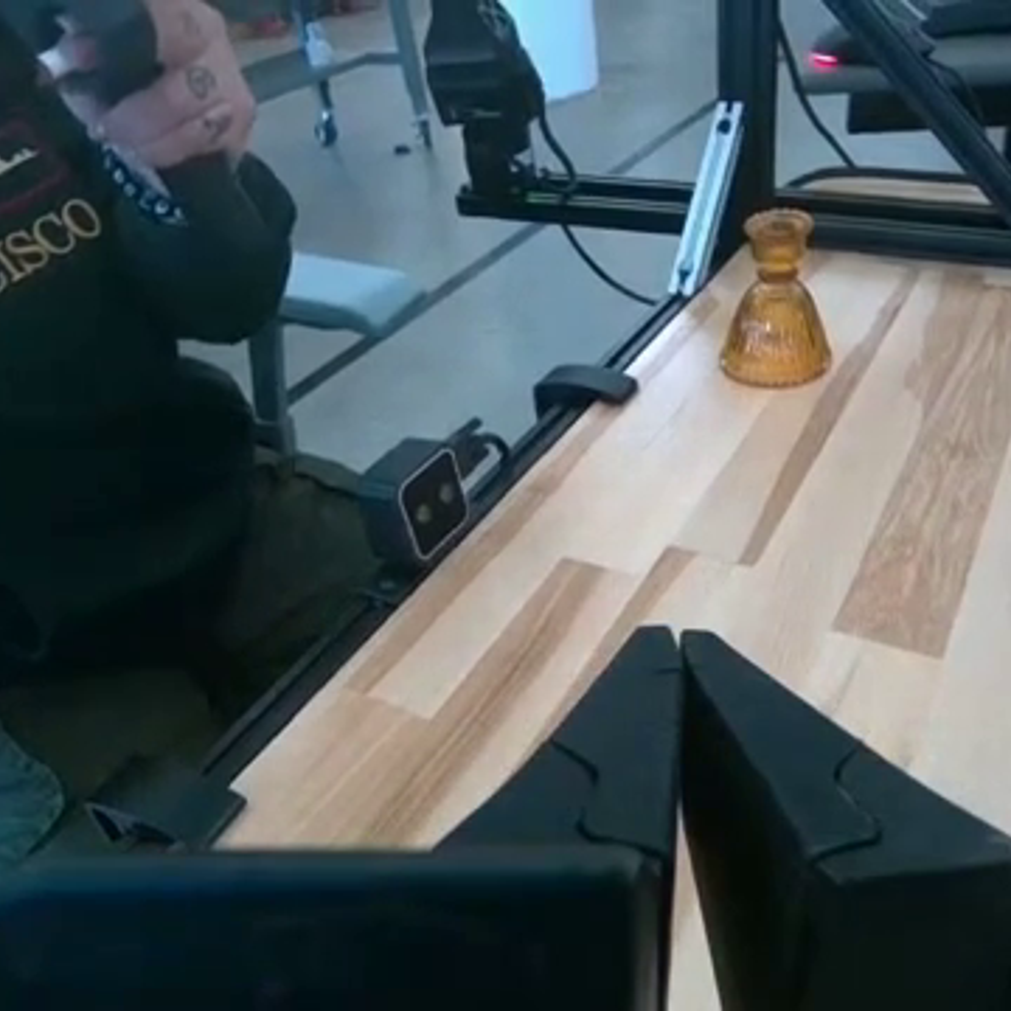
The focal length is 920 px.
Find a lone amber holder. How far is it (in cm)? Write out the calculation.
Location: (773, 304)
Edges: (775, 209), (775, 388)
Apparent size = 388 - 209 = 179 px
True size ≈ 10.4 cm
Depth = focal length × true size / apparent size = 920 × 10.4 / 179 = 53.5 cm
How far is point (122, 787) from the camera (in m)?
0.343
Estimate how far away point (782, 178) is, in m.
0.867
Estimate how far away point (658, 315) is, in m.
0.647
